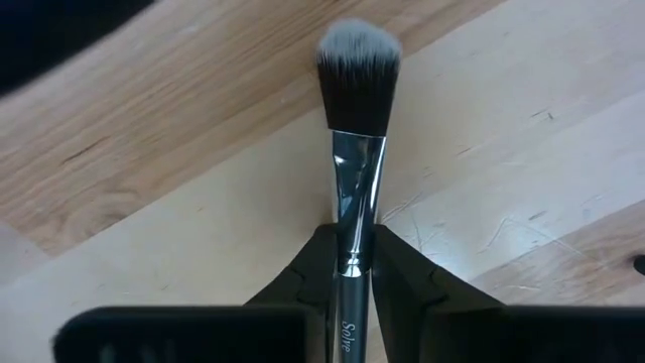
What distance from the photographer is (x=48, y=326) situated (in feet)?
0.356

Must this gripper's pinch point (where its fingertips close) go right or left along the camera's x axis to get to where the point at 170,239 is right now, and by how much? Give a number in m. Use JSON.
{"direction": "left", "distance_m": 0.056}

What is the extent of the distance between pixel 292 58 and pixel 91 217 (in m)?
0.072

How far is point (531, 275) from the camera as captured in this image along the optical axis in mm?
117

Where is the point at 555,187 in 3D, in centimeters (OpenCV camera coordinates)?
(7.2, 0.1, 10.0)

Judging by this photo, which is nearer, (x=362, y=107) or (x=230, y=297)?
(x=362, y=107)

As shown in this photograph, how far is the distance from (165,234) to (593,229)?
0.138 m

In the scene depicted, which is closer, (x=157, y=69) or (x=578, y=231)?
(x=157, y=69)

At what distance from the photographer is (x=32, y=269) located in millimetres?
98

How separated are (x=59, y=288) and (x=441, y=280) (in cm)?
11.4

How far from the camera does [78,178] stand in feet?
0.283

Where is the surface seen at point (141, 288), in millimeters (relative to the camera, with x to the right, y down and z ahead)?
(-59, 34, 105)

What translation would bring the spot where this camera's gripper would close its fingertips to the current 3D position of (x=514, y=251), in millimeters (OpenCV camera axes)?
(55, 4, 1)

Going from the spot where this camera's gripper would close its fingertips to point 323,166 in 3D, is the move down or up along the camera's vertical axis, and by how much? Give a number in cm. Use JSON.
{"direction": "up", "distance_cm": 2.4}

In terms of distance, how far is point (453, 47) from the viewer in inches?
3.11

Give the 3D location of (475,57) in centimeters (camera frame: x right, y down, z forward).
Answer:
(3.7, -3.1, 8.1)

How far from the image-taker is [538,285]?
119mm

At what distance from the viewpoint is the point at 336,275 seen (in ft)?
0.266

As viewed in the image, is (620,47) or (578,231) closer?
(620,47)

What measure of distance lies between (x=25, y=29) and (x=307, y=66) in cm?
6.1

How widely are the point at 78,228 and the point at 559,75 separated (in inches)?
5.46

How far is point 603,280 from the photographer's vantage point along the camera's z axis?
12.1cm

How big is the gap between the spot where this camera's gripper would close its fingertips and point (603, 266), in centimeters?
9.2

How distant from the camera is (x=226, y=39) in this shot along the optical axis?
0.243 ft

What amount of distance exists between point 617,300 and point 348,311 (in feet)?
0.368
